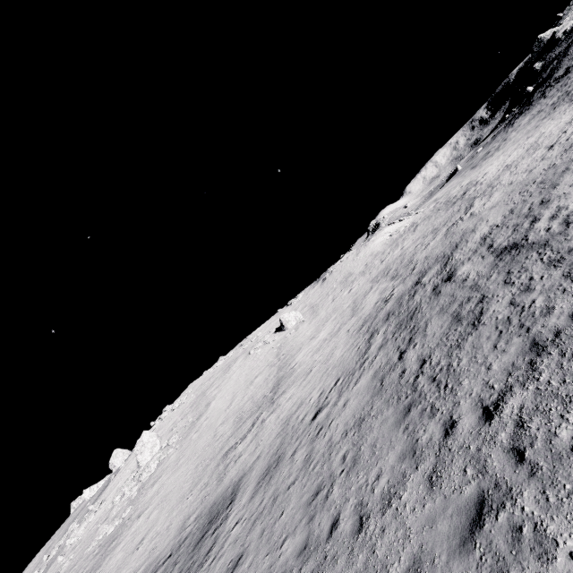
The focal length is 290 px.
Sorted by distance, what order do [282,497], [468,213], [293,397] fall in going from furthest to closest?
[468,213] > [293,397] > [282,497]

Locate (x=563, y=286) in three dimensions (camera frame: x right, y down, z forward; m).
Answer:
(7.75, 0.01, 8.01)

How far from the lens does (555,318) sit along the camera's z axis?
734cm

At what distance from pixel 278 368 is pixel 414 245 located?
19.2 metres

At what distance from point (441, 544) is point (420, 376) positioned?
18.3 feet

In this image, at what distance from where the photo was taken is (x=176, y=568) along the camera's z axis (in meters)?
13.7

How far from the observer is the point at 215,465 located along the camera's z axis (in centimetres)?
2153

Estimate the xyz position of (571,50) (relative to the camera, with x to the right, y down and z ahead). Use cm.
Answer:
(6700, -5543, 6731)

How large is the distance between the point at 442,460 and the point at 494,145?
8516 cm

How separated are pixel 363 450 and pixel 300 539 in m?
3.11

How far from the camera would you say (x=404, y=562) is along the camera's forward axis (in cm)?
550

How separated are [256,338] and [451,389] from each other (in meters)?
41.5

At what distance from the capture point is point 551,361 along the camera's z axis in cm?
642

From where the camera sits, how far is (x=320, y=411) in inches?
592

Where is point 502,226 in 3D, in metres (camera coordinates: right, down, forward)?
(11.78, -3.29, 15.61)

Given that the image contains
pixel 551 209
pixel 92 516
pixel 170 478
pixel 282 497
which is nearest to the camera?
pixel 282 497

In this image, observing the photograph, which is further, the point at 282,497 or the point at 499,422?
the point at 282,497

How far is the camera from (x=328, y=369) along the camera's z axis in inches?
778

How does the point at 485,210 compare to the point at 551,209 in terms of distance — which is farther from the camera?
the point at 485,210

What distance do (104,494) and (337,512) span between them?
1705 inches

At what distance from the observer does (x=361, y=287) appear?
32.9 meters

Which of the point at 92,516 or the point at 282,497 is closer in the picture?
the point at 282,497

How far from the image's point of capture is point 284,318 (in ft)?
135
